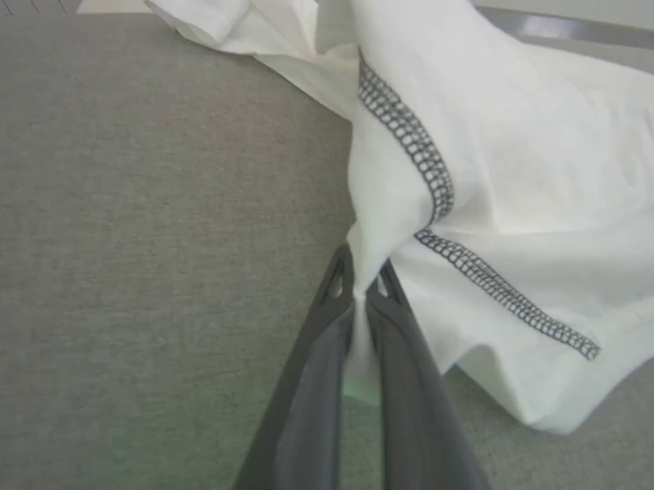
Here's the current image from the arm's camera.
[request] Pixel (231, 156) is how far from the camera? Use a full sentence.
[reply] The distance from the camera to pixel (231, 156) is 0.155 meters.
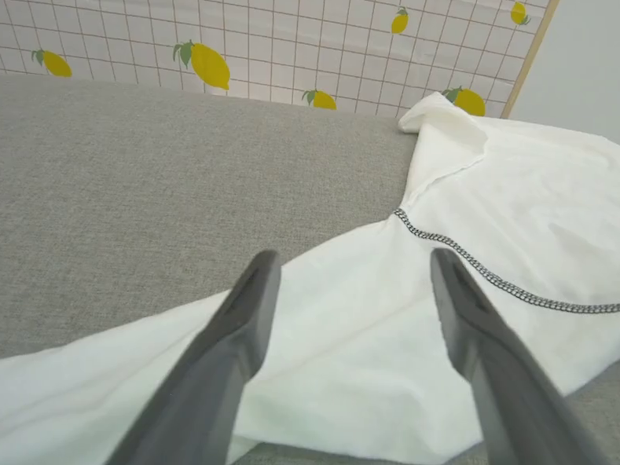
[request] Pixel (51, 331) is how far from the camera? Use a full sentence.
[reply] The distance from the camera to pixel (51, 331) is 0.172 meters.
